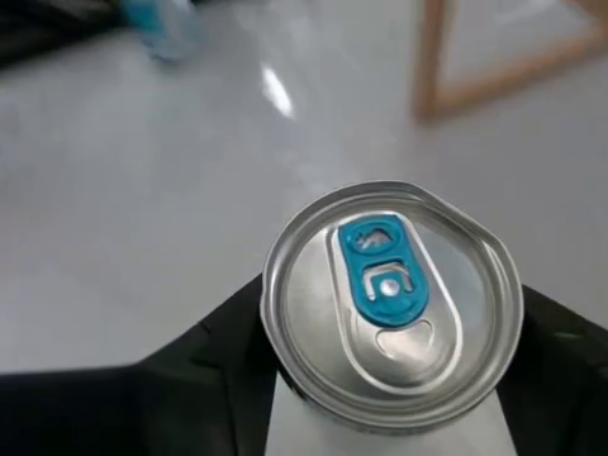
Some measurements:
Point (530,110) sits thirty-one centimetres from the camera.
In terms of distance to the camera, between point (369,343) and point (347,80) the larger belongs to point (347,80).
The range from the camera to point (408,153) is thirty-one centimetres.
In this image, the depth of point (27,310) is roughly thirty centimetres.
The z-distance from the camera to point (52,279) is thirty-one centimetres.
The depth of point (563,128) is thirty centimetres.
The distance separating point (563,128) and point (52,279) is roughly forty centimetres.
